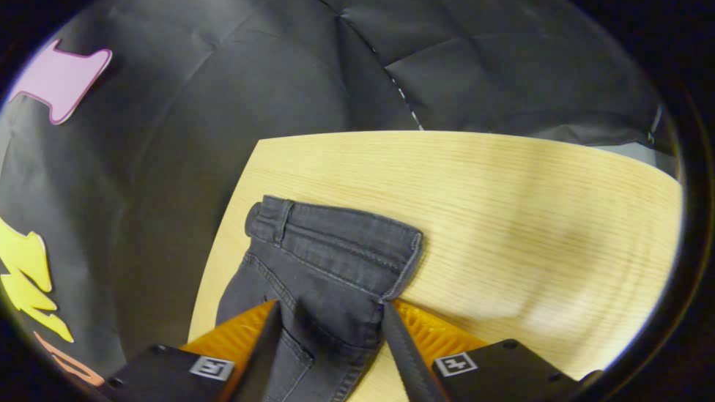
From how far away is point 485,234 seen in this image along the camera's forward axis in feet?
0.437

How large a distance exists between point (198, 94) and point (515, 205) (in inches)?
20.00

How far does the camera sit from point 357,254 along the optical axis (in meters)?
0.157

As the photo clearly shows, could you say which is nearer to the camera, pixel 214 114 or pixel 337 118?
pixel 214 114

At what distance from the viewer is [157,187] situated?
0.315 meters

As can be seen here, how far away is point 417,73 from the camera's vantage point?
22.10 inches

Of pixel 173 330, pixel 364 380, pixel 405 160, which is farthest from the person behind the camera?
pixel 173 330

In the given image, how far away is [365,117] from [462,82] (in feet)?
1.042

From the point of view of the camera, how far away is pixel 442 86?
57.4 centimetres

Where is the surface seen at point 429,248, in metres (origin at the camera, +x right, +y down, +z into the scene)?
(0.050, 0.036, 0.151)

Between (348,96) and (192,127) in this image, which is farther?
(348,96)

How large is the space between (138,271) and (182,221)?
0.518 ft

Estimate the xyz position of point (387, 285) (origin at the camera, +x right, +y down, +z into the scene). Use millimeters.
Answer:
(20, 60, 138)

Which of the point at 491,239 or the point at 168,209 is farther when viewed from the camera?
the point at 168,209

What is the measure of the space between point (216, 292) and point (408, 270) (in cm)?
37.6

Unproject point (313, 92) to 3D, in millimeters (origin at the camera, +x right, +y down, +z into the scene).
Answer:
(-88, -268, 455)

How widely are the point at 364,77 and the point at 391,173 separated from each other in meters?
0.463

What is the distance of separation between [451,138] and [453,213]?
0.228ft

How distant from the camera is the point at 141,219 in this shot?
0.960 feet

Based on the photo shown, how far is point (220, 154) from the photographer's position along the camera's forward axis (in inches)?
16.07

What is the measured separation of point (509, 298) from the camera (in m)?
0.107

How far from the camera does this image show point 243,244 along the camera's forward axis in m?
0.326

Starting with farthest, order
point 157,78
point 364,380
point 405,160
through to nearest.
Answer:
point 157,78 → point 405,160 → point 364,380
